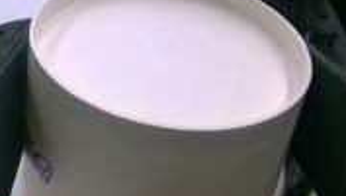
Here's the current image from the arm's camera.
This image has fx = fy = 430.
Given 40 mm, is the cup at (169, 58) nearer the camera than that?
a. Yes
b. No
b
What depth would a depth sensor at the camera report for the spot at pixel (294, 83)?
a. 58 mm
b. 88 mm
b
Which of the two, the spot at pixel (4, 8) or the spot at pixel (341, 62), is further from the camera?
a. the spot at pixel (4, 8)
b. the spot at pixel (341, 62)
a
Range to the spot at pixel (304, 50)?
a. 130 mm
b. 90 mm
b
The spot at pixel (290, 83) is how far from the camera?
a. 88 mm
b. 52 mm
a
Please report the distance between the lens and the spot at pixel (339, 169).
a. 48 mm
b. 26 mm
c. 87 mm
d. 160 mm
c
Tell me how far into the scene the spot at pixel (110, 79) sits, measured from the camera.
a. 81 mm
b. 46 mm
a
